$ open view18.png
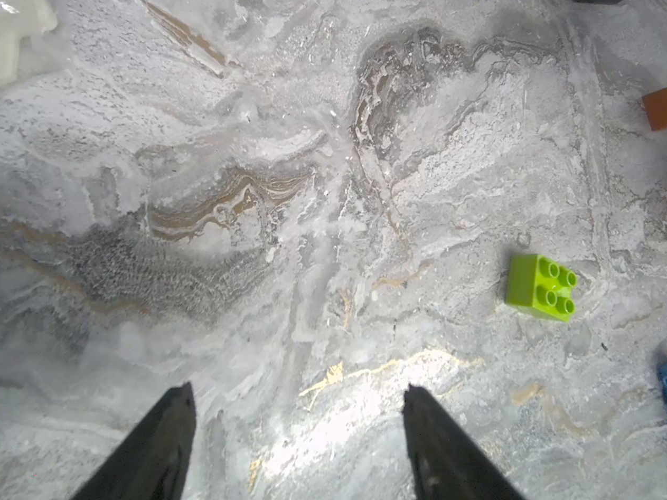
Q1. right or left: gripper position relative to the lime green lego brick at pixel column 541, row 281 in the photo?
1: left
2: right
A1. 1

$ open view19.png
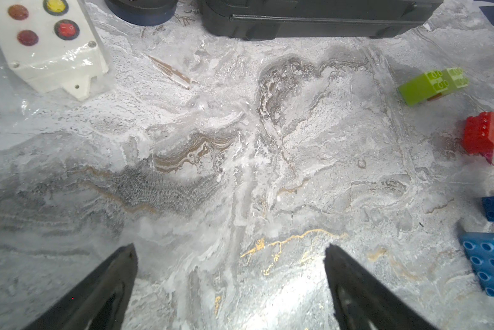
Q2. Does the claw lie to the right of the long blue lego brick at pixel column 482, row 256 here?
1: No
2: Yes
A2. 1

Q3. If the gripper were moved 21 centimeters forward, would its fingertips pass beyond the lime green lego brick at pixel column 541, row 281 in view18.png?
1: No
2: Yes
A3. 2

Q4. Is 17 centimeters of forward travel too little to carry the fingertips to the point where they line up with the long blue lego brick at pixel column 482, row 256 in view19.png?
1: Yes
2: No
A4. 2

